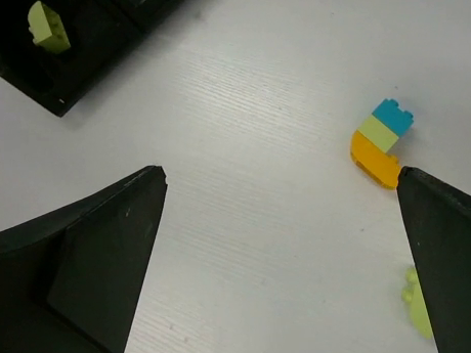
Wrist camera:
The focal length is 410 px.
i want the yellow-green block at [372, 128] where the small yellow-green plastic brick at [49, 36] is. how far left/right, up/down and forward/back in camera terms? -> Left 31.7 centimeters, up 9.4 centimeters, forward 7.0 centimeters
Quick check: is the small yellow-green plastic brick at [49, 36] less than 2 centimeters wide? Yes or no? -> No
